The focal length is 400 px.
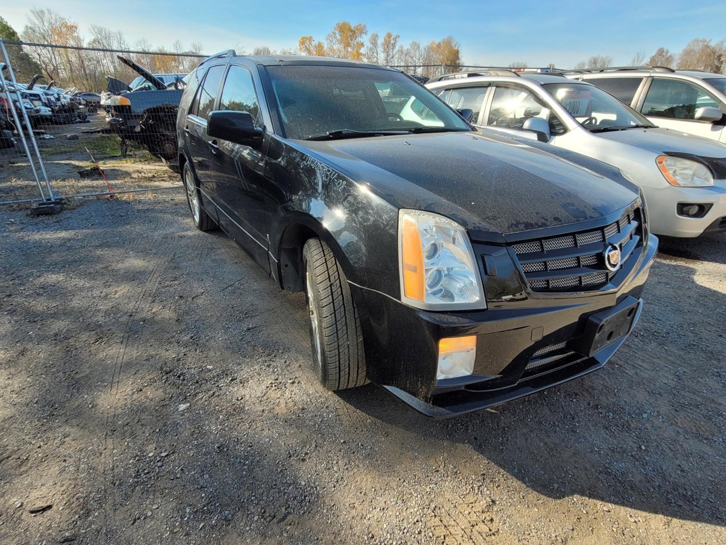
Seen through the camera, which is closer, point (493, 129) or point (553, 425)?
point (553, 425)

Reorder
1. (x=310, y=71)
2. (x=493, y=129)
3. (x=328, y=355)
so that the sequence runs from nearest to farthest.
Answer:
1. (x=328, y=355)
2. (x=310, y=71)
3. (x=493, y=129)

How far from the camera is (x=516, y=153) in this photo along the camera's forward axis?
2412 mm

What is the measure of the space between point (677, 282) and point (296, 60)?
12.5 feet

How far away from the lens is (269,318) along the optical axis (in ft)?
9.83

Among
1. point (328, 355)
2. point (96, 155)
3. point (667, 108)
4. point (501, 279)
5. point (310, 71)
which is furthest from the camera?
point (96, 155)

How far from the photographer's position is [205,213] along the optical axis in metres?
4.58

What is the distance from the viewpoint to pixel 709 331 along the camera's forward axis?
9.64 feet

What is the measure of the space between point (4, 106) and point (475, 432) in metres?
12.8

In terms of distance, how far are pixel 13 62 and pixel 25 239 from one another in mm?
4113

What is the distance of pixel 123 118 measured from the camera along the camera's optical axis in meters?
7.61

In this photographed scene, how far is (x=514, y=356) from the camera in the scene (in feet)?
5.34

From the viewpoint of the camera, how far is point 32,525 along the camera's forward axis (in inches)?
60.0

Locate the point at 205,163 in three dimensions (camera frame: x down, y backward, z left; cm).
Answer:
(-102, -371, 148)

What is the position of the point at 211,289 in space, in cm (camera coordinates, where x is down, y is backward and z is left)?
(15, -342, 131)

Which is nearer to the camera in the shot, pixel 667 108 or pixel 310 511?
pixel 310 511

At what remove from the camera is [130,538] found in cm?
149

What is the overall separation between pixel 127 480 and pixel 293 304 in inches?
66.1

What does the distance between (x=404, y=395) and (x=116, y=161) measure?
1016cm

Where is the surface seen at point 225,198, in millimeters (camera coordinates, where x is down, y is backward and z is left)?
(-621, -3332, 1157)

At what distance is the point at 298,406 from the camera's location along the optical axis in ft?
7.15

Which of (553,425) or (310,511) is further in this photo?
(553,425)

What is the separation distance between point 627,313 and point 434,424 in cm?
107
